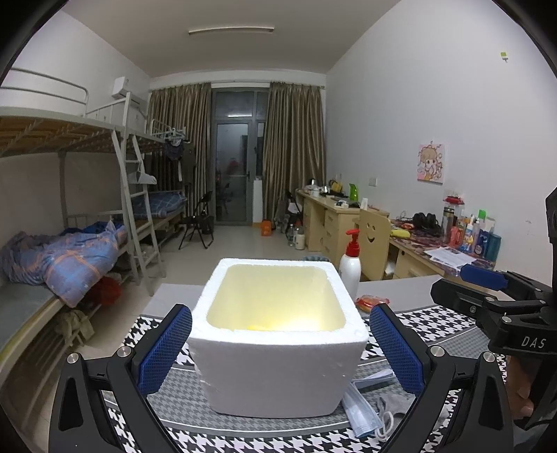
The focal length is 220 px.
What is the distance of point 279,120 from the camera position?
3.440 m

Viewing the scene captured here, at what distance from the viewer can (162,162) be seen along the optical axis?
10.929ft

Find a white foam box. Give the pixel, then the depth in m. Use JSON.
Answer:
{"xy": [279, 370], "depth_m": 0.166}

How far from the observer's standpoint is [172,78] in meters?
2.958

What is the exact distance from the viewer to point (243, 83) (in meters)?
3.253

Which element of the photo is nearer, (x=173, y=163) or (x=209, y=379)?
(x=209, y=379)

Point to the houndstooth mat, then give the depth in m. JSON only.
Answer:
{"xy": [436, 324], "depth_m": 0.362}

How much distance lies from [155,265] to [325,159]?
3.143 metres

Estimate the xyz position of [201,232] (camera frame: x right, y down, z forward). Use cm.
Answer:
(-120.4, 8.4, 320.3)

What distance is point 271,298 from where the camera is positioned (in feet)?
1.046

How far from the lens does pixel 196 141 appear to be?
3.330m

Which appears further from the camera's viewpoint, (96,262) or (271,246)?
(271,246)

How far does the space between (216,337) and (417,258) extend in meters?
0.948

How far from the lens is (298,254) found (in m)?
2.691

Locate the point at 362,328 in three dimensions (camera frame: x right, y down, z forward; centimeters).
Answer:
(7.9, 9.5, 17.5)

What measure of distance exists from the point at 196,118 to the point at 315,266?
3.808 metres

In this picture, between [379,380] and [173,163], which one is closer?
[379,380]

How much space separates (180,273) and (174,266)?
20.5 cm

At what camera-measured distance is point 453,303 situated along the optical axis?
98 mm
